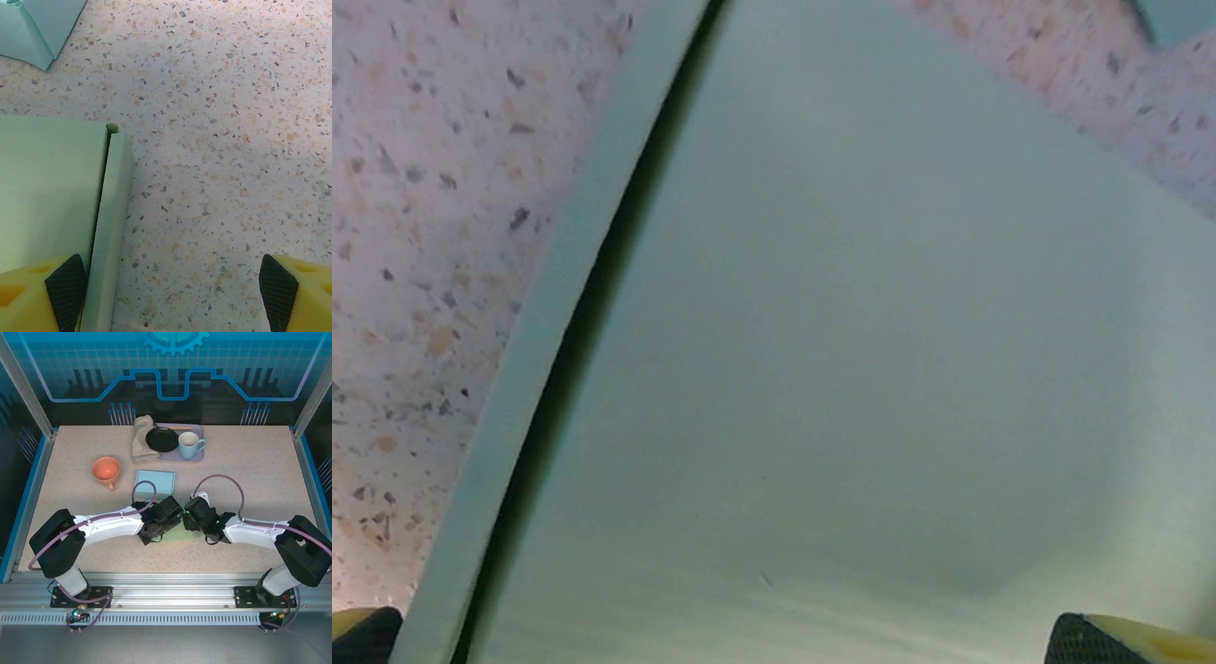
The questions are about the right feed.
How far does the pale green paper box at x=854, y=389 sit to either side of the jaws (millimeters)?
Right: 19 millimeters
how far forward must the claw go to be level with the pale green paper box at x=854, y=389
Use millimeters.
26 millimeters
